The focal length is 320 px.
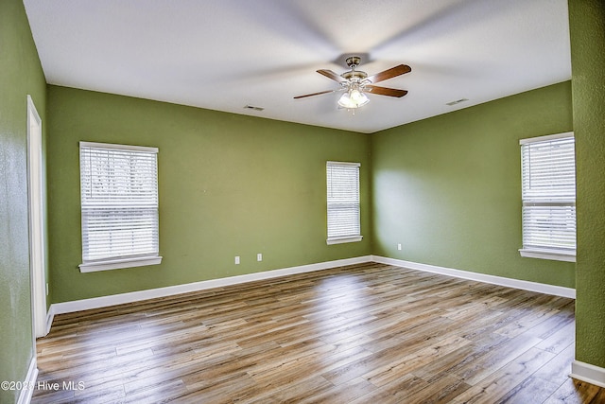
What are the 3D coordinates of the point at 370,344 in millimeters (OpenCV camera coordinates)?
(617, 1304, 2965)

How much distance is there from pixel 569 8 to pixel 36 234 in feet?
16.1

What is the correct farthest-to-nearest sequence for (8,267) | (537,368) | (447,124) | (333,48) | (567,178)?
(447,124) → (567,178) → (333,48) → (537,368) → (8,267)

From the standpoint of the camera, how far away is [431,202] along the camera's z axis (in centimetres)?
587

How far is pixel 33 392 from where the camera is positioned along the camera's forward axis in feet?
7.51

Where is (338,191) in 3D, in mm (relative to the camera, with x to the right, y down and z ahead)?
(739, -211, 6586)

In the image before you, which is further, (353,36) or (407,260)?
(407,260)

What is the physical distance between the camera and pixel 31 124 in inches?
113

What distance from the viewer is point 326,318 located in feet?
12.0

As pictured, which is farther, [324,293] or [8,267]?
[324,293]

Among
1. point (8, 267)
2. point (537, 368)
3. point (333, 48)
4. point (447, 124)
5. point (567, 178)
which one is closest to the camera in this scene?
point (8, 267)

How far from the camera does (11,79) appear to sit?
2.07 m

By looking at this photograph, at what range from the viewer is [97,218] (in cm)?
419

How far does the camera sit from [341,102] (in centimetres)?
353

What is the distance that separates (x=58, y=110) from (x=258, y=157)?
9.07 ft

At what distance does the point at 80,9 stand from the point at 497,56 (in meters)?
3.82

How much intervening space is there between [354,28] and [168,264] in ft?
12.6

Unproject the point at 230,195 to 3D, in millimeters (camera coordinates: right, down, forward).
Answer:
(-1170, -107, 5250)

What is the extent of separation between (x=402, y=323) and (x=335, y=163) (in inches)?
145

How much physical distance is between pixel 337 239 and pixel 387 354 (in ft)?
12.2

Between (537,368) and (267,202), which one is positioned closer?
(537,368)

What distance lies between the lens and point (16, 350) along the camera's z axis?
2.00 metres

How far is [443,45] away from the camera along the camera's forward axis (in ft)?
10.3
